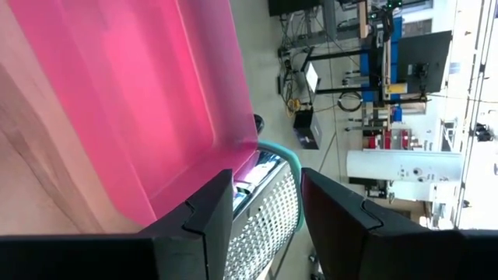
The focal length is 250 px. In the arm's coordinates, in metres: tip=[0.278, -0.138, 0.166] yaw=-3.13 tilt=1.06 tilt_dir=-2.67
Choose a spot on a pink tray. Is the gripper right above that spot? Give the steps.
Pink tray: pixel (141, 57)
Going straight down, the gripper lands at: (72, 165)
Gap right in the picture ≈ 0.061 m
Gap up in the picture ≈ 0.108 m
Picture right, in the arm's axes = (cos(yaw), sin(yaw)) = (cos(-3.13), sin(-3.13)) = (-1.000, -0.012)
Picture up, in the arm's axes = (-sin(yaw), cos(yaw)) = (0.012, -1.000)
Move = gap right × picture right + gap up × picture up = 0.061 × (-1.000, -0.012) + 0.108 × (0.012, -1.000) = (-0.060, -0.109) m
New position = tip + move = (0.278, -0.138) + (-0.060, -0.109) = (0.218, -0.247) m
Length of the move = √((-0.060)² + (-0.109)²) = 0.124 m
Lined up (within 0.02 m)? 0.124 ≥ 0.02, so no
